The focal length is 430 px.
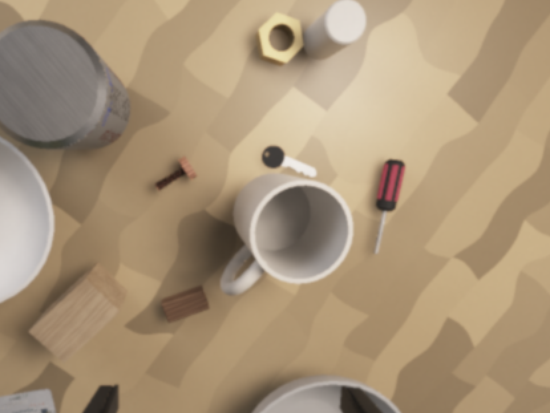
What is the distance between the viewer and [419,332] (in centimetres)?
42.3

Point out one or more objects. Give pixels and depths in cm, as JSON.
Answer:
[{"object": "bolt", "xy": [177, 174], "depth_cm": 34.2}, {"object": "mug", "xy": [287, 231], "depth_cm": 37.7}, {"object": "block", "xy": [185, 304], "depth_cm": 35.3}, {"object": "key", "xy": [280, 160], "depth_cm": 36.8}, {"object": "can", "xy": [52, 88], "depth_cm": 21.5}, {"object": "screwdriver", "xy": [388, 193], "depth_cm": 37.9}]

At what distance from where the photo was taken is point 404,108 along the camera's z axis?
0.390m

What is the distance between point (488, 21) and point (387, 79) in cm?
9.7

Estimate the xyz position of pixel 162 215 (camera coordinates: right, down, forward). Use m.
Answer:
(-0.097, 0.008, 0.355)

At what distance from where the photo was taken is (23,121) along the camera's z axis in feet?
0.701

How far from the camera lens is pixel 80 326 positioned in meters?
0.304

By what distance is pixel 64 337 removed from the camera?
302 mm

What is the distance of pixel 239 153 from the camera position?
36.4 cm

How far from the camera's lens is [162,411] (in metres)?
0.377

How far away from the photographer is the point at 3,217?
0.323 m

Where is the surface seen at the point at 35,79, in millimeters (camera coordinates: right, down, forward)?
(-125, -66, 213)
